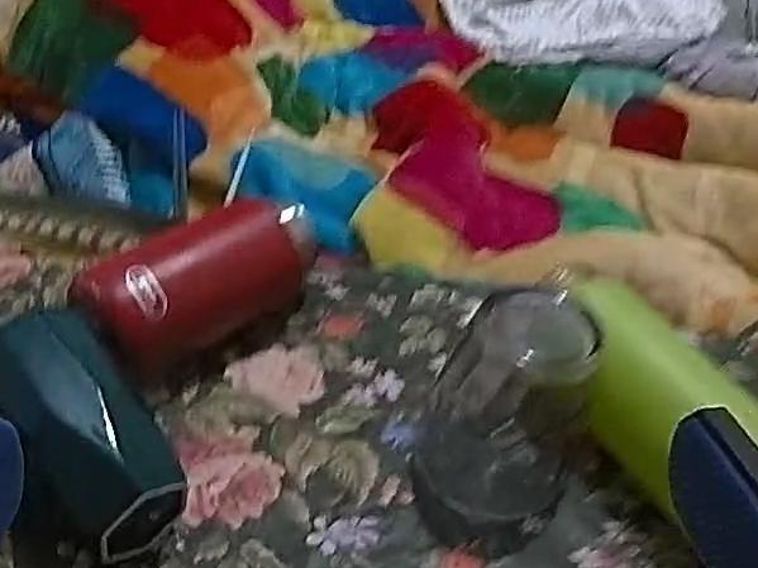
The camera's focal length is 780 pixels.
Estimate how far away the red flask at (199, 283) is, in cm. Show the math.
Physical span ≈ 6.0 cm
Edges: (171, 225), (227, 338)
Span in the image = √((227 − 171)² + (338 − 225)²) = 126 px
Distance from the camera = focal length × physical span ÷ span in the image = 780 × 6.0 ÷ 126 = 37.1 cm
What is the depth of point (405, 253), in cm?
61.2
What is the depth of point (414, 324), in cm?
41.1
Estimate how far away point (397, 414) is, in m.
0.36
